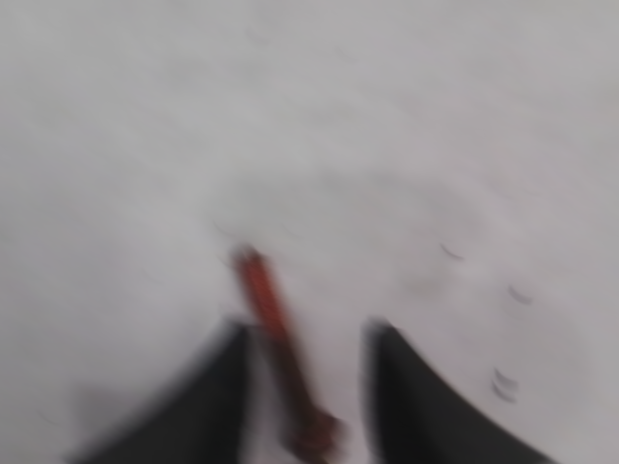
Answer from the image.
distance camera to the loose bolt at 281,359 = 17.8 centimeters
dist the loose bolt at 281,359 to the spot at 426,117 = 10.9 centimeters
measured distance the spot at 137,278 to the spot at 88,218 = 2.6 centimeters
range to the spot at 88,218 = 15.9 centimeters
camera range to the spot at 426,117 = 18.8 centimeters
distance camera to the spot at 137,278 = 16.7 centimeters
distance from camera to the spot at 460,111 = 19.2 centimeters
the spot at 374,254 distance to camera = 19.2 centimeters
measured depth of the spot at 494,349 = 21.5 centimeters
